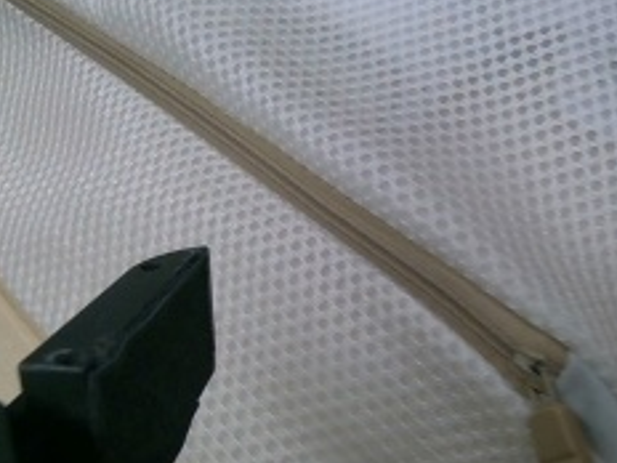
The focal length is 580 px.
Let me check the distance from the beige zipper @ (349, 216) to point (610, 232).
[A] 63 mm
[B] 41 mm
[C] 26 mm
[A]
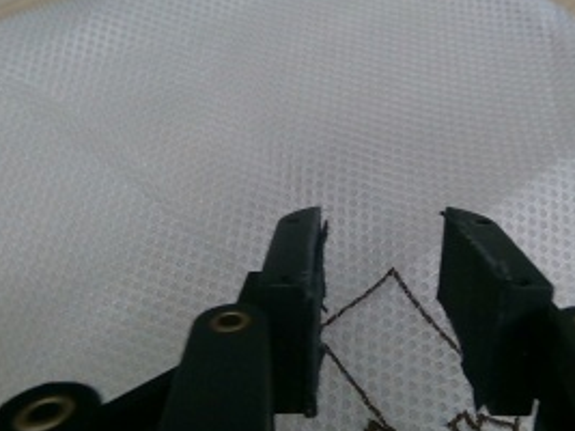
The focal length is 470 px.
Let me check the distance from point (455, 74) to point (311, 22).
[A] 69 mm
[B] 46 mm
[A]
